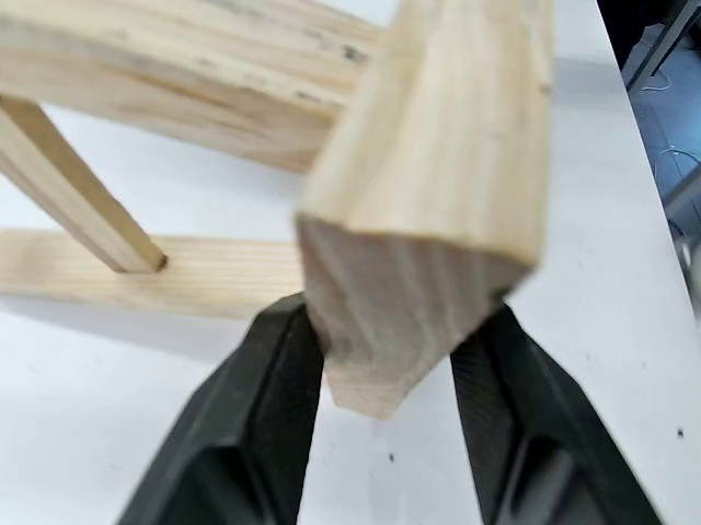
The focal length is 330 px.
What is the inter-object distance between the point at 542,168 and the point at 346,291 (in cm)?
3.5

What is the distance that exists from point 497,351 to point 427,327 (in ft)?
0.050

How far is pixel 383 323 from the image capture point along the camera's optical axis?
0.065 meters

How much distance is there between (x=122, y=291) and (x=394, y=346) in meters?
0.184

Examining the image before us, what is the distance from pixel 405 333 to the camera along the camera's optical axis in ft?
0.218

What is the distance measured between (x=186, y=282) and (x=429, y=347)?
0.553 ft

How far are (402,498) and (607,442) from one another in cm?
11.9

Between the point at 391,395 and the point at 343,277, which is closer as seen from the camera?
the point at 343,277

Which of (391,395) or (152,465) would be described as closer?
(152,465)

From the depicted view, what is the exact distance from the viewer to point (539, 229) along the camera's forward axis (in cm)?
4.6

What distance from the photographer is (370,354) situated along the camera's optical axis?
82 millimetres

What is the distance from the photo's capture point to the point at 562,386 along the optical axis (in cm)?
6.2

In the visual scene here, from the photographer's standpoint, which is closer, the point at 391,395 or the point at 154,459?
the point at 154,459

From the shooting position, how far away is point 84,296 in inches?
7.45

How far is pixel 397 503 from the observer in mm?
150

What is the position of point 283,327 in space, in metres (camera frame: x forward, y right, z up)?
(0.069, -0.017, -0.010)

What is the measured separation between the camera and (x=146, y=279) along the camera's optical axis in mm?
191

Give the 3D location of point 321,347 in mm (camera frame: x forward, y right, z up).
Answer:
(86, -12, -18)

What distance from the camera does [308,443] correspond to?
7.7 cm

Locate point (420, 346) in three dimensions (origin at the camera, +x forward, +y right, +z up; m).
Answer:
(0.070, 0.012, -0.014)

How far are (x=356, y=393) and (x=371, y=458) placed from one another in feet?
0.176
